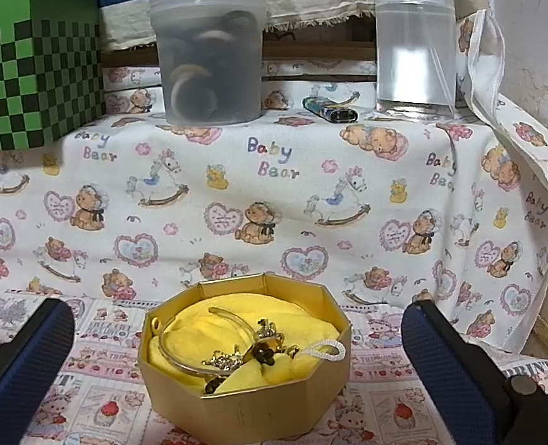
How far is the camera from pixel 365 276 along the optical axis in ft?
0.99

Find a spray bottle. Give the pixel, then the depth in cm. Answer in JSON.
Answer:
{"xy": [414, 16], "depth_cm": 26.9}

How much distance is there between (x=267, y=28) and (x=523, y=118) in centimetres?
23.9

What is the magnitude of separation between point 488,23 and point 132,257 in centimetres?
35.1

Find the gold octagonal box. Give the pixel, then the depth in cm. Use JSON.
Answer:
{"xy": [243, 401], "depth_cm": 16.8}

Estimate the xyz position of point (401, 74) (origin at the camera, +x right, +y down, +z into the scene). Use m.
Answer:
(0.109, -0.121, 0.295)

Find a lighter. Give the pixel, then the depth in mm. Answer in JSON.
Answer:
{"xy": [331, 109], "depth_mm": 279}

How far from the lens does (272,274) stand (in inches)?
10.91

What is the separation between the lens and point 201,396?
0.538 feet

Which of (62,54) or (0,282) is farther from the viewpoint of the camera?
(0,282)

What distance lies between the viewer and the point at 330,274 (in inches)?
12.07

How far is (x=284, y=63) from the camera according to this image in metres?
0.35

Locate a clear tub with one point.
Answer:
[208,54]

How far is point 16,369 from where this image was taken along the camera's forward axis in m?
0.07

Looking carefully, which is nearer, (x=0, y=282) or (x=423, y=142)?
(x=423, y=142)

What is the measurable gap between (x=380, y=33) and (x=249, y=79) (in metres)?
0.12

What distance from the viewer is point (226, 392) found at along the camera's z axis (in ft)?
0.55

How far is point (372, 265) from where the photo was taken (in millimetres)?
296

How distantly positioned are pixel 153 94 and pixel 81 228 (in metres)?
0.15

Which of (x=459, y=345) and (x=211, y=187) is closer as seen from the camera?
(x=459, y=345)

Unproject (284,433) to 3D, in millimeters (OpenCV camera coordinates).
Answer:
(7, 110, 181)
